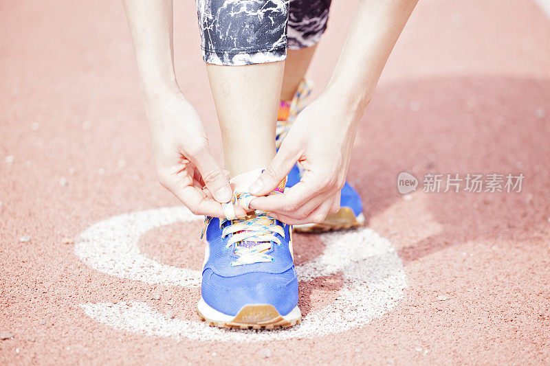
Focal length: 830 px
(1) Could you tell me the width of the blue running shoe seen at column 248, row 271?
Solution: Approximately 90 mm
(2) Range to the blue running shoe seen at column 248, row 271?
Solution: Approximately 810 mm
